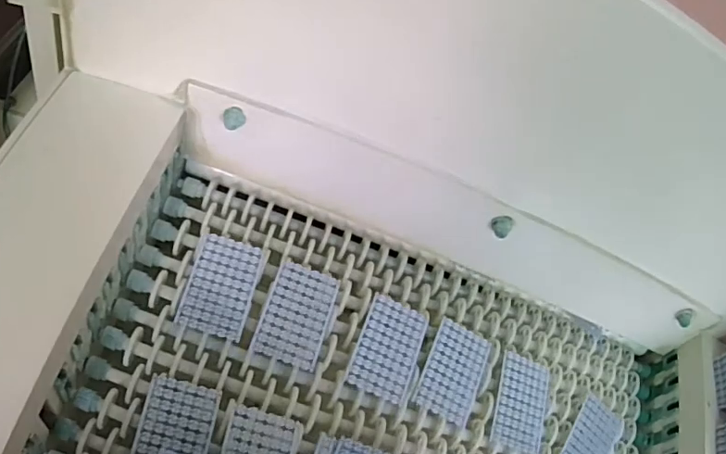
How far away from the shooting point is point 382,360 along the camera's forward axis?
0.586 metres

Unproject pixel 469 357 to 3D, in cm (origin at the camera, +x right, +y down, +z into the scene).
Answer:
(12.3, 14.3, 62.3)

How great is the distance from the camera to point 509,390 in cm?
61.9

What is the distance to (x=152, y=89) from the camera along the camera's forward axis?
0.558 metres

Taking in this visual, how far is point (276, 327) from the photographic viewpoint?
569 millimetres

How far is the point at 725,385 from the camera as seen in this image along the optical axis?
61.0 cm

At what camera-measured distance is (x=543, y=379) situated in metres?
0.647

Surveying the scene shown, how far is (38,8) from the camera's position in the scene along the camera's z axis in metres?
0.538

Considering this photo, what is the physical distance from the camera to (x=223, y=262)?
586 mm

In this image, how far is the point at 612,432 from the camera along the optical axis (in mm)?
644
